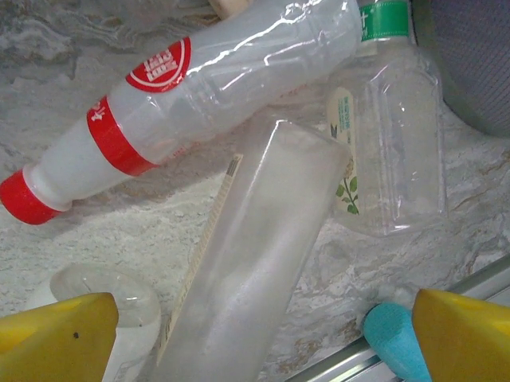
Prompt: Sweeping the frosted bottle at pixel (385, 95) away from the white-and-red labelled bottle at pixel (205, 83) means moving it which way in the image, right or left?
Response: right

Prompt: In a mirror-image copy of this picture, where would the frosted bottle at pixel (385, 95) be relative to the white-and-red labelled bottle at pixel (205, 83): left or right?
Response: left

